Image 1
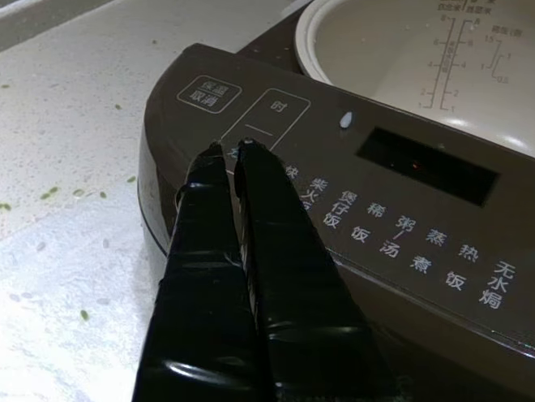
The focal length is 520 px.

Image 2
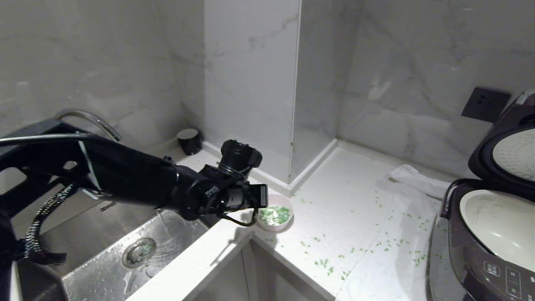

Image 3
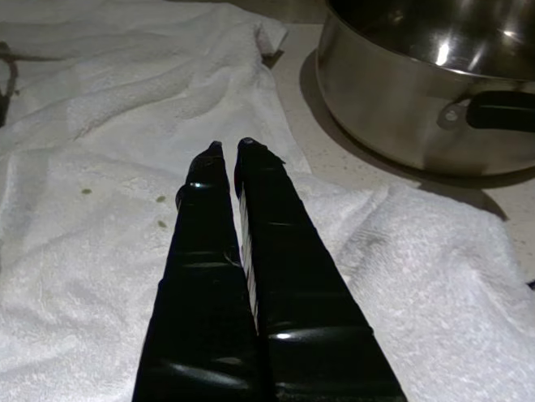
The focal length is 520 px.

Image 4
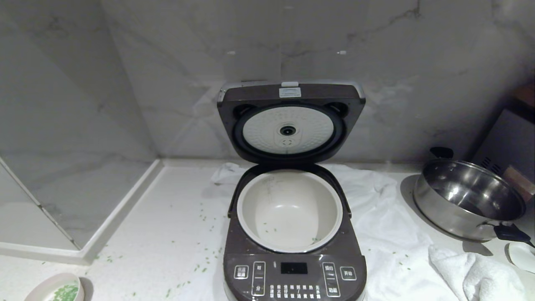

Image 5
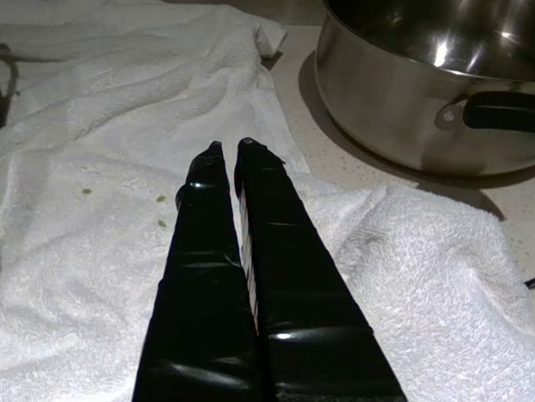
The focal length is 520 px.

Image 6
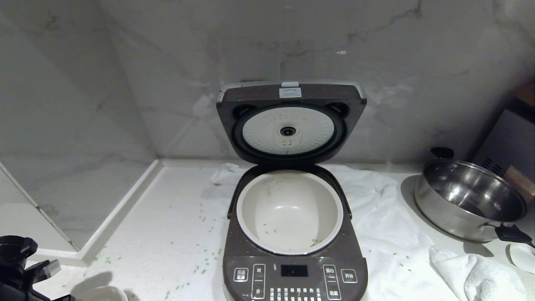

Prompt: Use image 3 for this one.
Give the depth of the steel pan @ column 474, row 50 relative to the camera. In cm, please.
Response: Approx. 55cm.

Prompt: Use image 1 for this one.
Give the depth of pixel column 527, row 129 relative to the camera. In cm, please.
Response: Approx. 42cm.

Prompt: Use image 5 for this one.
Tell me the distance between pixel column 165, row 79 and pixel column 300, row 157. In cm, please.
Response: Approx. 16cm.

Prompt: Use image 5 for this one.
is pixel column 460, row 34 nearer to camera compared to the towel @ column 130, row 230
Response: No.

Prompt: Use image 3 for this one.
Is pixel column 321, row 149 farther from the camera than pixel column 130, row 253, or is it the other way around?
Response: Pixel column 321, row 149.

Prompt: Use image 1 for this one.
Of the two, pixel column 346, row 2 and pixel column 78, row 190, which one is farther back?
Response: Pixel column 78, row 190.

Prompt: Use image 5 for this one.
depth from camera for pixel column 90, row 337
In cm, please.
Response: Approx. 32cm.

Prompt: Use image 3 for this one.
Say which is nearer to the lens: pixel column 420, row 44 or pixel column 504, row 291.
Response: Pixel column 504, row 291.

